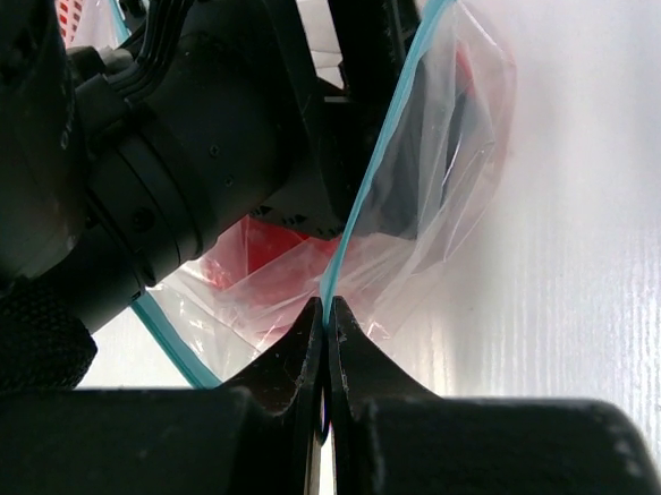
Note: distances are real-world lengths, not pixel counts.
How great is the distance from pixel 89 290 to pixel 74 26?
36.9 centimetres

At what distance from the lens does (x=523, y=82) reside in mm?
222

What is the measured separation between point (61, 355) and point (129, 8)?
0.116 metres

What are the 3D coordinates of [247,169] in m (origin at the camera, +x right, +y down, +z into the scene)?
(-0.024, -0.023, 0.131)

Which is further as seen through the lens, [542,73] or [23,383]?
[542,73]

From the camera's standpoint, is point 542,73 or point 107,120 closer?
point 107,120

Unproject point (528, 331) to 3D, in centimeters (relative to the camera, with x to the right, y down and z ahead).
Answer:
(9.6, 4.0, 21.1)

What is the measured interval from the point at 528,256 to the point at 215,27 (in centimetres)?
17.0

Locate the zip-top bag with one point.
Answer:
[440, 139]

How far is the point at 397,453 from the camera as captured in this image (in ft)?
0.102

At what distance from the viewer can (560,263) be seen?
0.207 meters

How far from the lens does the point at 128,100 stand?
0.371ft

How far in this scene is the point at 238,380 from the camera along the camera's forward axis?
0.081 metres

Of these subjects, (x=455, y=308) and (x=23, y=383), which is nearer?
(x=23, y=383)

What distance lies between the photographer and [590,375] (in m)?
0.198

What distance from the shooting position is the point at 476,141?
22.8 cm

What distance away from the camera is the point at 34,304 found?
0.097 m

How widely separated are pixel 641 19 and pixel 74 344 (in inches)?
10.25
